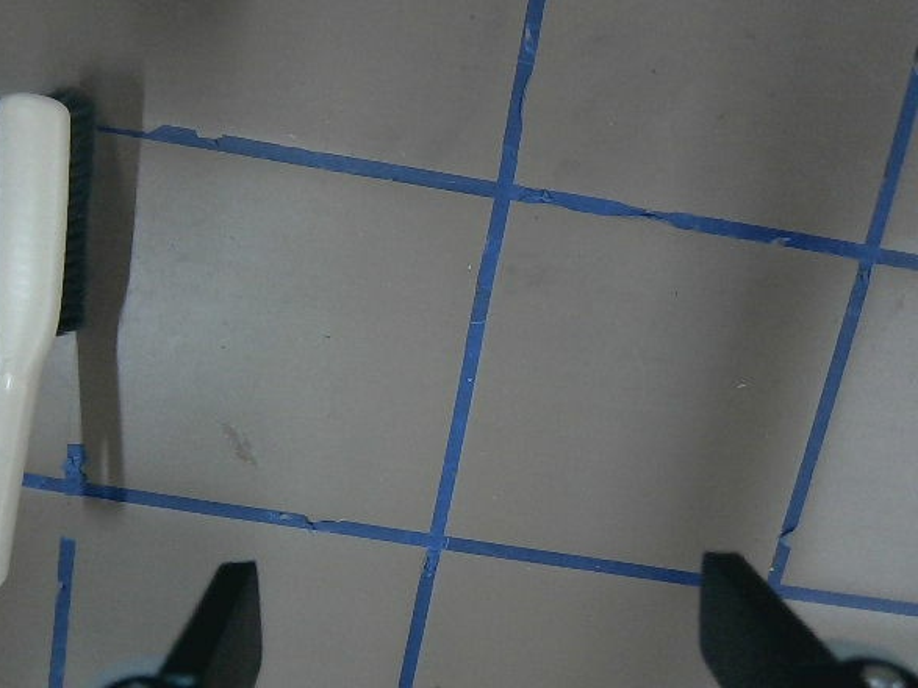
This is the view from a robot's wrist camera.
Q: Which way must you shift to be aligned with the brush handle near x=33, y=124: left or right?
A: left
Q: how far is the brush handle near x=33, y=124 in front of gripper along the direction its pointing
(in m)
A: 0.248 m
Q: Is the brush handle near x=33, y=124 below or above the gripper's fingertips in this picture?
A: above
